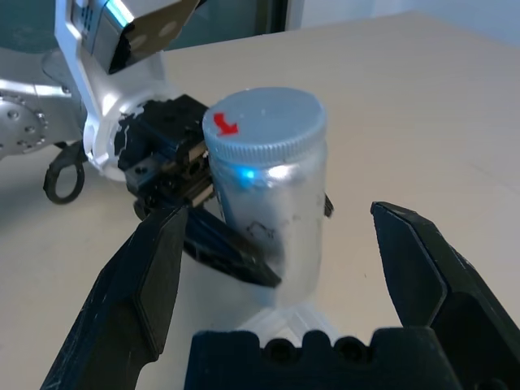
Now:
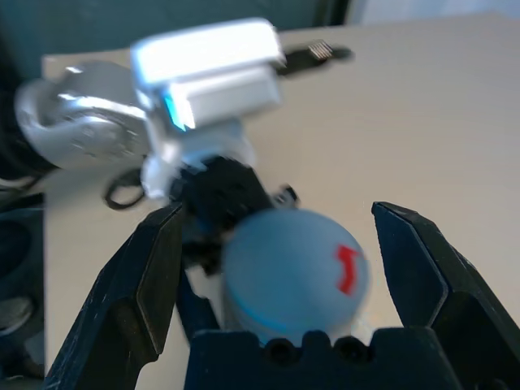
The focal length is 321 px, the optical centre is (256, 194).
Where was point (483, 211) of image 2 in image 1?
[421, 192]
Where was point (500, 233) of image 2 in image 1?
[437, 210]
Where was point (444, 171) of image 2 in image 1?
[382, 158]
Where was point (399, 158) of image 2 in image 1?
[339, 151]
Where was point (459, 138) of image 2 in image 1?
[393, 127]
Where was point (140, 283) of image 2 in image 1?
on the gripper
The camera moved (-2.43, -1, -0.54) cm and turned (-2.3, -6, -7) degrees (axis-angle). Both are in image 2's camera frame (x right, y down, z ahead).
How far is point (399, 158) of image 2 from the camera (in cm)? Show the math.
In image 1: (339, 151)
Lens distortion: small
Without the rotation = (339, 151) rotated by (2.3, 6, 7) degrees = (382, 149)
Parallax in x = 382 − 399 = -17 px
Pixels from centre = 382 − 256 = 126 px
Depth = (focal length × move right − pixels from centre × move ahead) / parallax = (321 × (-2.43) − 126 × (-0.54)) / (-17) = (-780.03 − (-68.04)) / (-17) = -711.99 / (-17) = 41.9 cm
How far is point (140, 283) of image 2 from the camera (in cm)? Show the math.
In image 1: it moves with the camera, so can't triangulate
Depth ≈ 7.6 cm
